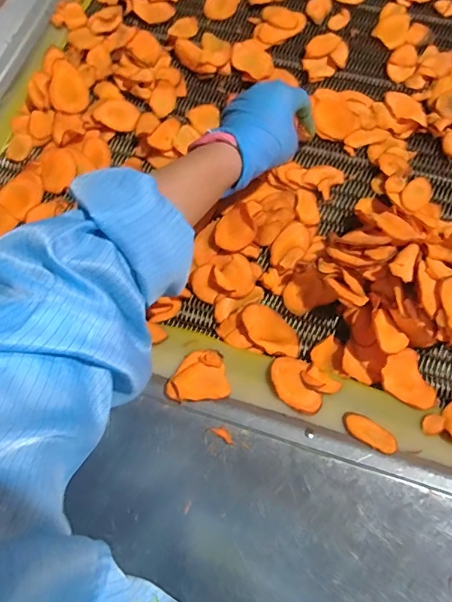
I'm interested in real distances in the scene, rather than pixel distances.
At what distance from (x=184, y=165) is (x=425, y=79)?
0.35 meters

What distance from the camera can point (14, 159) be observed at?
1.792 feet

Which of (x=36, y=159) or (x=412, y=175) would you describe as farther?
(x=36, y=159)

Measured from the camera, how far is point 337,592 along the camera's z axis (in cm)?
33.0

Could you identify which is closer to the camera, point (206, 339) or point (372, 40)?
point (206, 339)

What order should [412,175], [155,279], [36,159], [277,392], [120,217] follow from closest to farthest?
[120,217], [155,279], [277,392], [412,175], [36,159]

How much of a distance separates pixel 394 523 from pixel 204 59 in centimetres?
54.2

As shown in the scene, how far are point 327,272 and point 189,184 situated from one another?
6.07 inches

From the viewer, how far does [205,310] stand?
0.47m

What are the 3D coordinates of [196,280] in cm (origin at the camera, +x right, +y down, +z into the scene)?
(-3.1, -2.1, 46.7)

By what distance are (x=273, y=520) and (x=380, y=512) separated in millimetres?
86

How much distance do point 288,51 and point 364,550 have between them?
0.56 meters

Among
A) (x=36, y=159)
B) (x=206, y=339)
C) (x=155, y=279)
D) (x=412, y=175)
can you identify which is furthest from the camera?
(x=36, y=159)

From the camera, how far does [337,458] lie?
0.36 meters

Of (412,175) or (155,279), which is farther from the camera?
(412,175)

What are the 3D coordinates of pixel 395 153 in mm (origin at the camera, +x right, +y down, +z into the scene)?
(191, -165, 483)

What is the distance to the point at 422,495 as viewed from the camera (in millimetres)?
344

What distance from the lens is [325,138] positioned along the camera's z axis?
50.9 cm

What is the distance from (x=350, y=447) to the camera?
1.182ft

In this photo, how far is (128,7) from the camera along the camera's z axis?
0.59 m

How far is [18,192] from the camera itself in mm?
527

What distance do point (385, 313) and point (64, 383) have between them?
0.984ft

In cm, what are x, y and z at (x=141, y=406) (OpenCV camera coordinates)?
(-7.3, 9.2, 38.9)
